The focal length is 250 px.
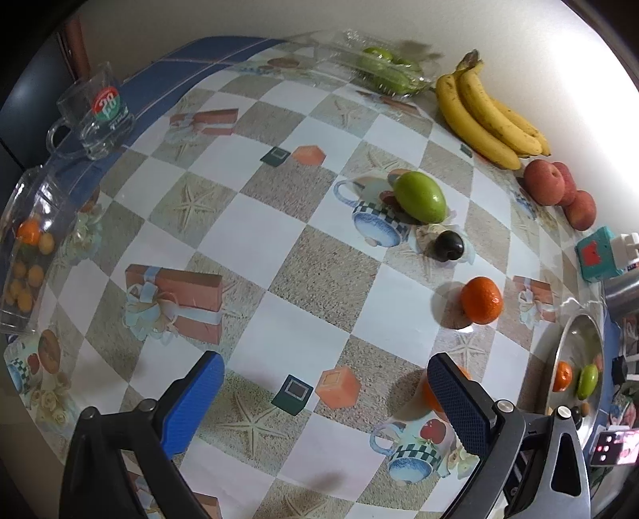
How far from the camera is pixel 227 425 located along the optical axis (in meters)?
0.140

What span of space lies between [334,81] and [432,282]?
0.980 feet

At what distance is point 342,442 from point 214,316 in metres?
0.127

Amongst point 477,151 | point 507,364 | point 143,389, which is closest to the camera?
point 143,389

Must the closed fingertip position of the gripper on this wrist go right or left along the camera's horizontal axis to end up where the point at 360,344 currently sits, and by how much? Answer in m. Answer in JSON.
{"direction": "right", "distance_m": 0.026}

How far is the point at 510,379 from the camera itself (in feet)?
0.577

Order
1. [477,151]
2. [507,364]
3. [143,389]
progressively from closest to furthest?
1. [143,389]
2. [507,364]
3. [477,151]

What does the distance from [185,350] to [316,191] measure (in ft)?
0.537

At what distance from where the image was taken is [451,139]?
0.252 meters

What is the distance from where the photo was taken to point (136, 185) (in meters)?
0.179

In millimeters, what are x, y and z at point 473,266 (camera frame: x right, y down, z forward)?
(142, -14, 202)

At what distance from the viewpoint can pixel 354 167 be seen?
21.4 centimetres

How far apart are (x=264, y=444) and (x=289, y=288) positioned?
0.114m

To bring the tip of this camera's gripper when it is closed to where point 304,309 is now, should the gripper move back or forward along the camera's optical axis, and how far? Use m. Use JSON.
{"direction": "forward", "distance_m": 0.040}

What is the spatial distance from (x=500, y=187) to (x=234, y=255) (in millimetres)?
320

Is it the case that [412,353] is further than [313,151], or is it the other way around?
[313,151]

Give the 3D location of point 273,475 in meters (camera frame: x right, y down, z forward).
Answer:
(-0.036, 0.139, 0.132)

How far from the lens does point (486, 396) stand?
70mm

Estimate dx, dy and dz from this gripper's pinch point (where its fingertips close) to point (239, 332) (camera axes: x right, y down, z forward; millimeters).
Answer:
(-58, 1, 29)

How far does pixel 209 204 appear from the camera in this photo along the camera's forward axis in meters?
0.183

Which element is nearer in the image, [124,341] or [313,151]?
[124,341]

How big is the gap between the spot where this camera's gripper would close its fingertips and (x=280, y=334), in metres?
0.044

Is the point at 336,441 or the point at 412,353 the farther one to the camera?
the point at 412,353

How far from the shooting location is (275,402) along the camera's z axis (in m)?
0.149

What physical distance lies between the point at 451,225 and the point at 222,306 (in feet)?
0.700

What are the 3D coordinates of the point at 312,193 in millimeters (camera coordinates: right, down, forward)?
(-10, -74, 198)

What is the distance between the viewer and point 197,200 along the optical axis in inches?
7.20
